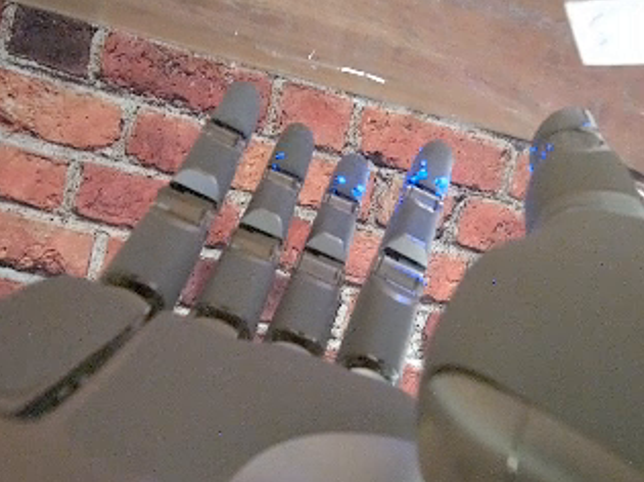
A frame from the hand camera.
> What distance is the point at (477, 246) from the camera at? Give it in cm. Just the number.
56
> At what distance from the camera does the point at (454, 143) appear? Give it in cm. Just the number.
54
> At what distance from the camera does the point at (262, 15) appear? Give it in cm. Just the number.
36
> What distance is the point at (88, 3) from the camera at? Give it in cm. Just the number.
43
> Which is closer: the point at (281, 50), the point at (371, 242)?
point at (281, 50)
